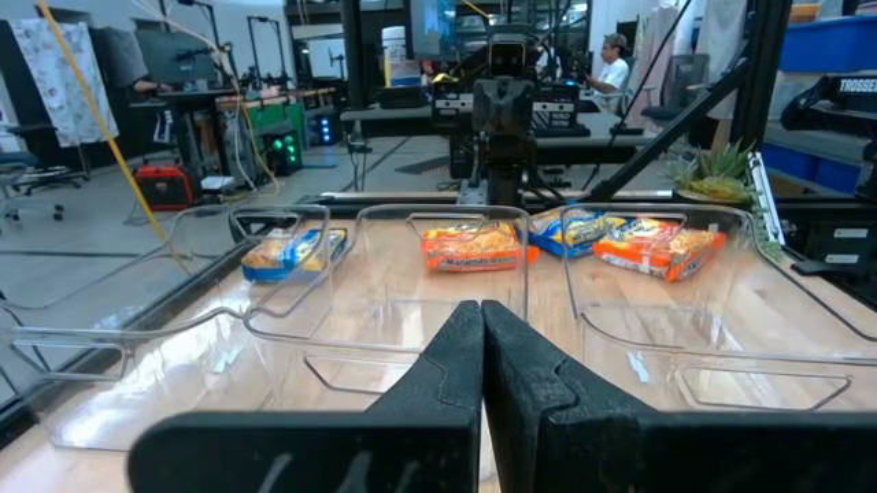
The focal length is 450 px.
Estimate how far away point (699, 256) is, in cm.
52.5
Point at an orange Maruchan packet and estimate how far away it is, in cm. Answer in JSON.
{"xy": [659, 248], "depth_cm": 52.2}
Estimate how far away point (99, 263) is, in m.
2.88
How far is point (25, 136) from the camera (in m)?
4.16
